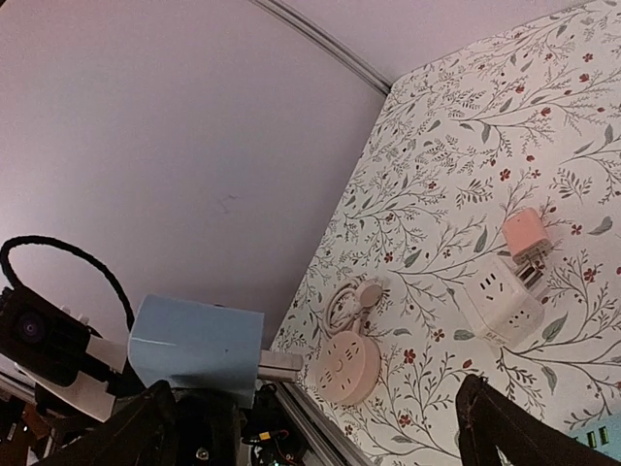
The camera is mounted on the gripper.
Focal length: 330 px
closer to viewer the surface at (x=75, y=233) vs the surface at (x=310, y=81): The surface at (x=75, y=233).
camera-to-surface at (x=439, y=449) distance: 26 cm.
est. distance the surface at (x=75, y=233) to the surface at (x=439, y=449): 67 cm.
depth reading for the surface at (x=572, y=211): 26 cm.
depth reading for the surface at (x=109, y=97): 54 cm.
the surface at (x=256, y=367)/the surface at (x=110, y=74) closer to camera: The surface at (x=256, y=367).
